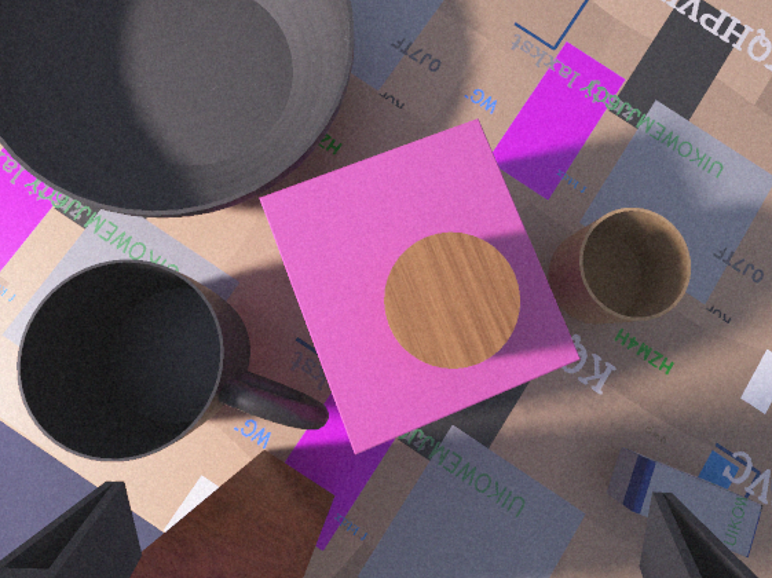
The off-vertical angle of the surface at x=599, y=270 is 90°.
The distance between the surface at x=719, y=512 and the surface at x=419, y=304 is 17.0 centimeters.
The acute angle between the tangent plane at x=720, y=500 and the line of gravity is 90°.
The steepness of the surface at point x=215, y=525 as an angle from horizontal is 90°.
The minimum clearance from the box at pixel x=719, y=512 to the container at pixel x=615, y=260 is 5.9 centimeters.
